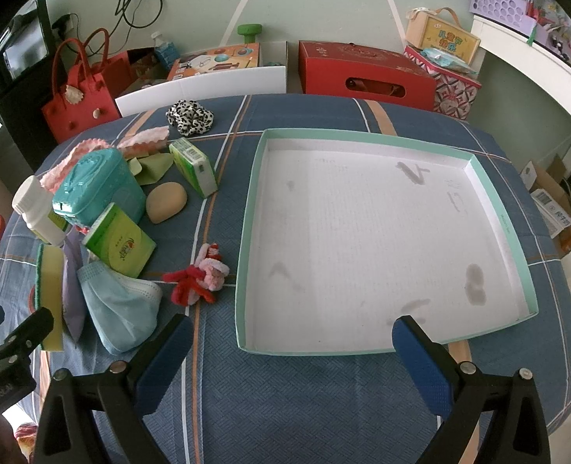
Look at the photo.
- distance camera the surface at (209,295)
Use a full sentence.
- The camera is separated from the surface at (209,295) by 174 mm.
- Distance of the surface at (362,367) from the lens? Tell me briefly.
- The surface at (362,367) is at a depth of 152 mm.
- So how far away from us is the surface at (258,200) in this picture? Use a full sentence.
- Along the camera's viewing axis, the surface at (258,200) is 232 mm out.
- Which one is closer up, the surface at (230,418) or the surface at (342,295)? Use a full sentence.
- Weighing the surface at (230,418) against the surface at (342,295) for camera distance, the nearer is the surface at (230,418).
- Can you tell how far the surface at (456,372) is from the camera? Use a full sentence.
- In this image, the depth of the surface at (456,372) is roughly 57 mm.
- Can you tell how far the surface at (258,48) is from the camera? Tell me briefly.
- The surface at (258,48) is at a depth of 467 mm.
